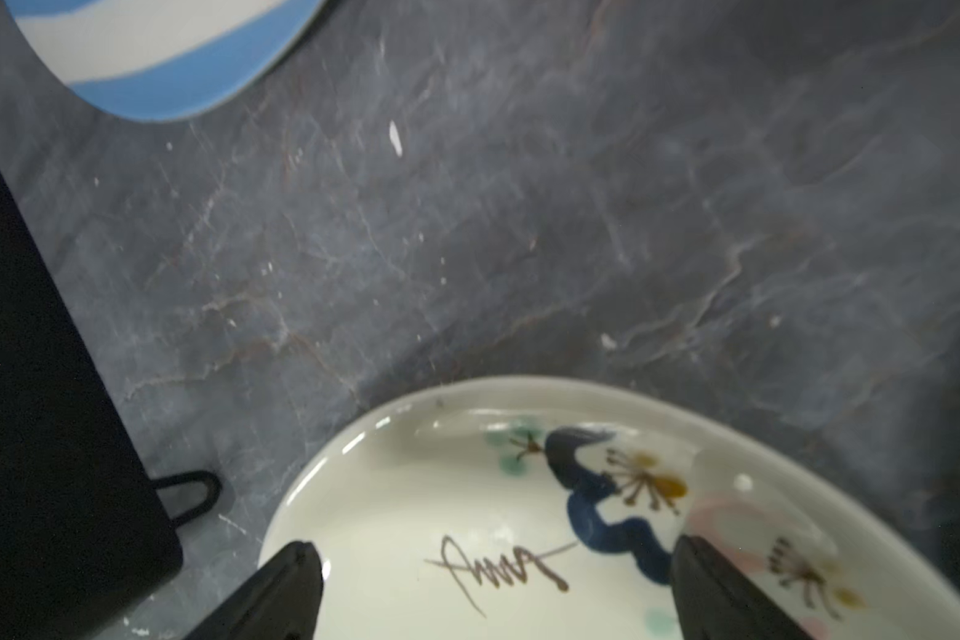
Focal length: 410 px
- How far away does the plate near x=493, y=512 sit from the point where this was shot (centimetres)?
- Approx. 11.6 centimetres
